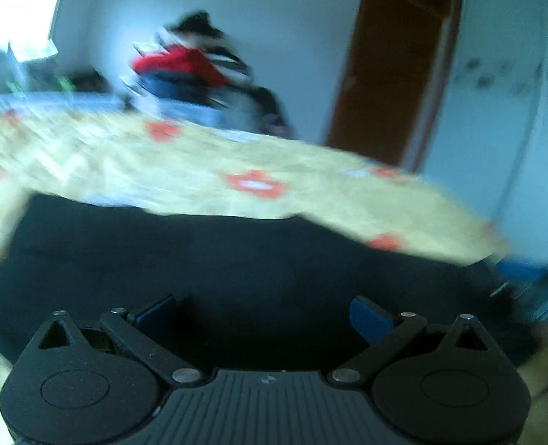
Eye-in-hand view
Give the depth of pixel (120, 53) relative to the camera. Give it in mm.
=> 1970
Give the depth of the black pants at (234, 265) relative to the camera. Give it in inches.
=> 7.8
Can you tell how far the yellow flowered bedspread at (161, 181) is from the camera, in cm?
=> 33.8
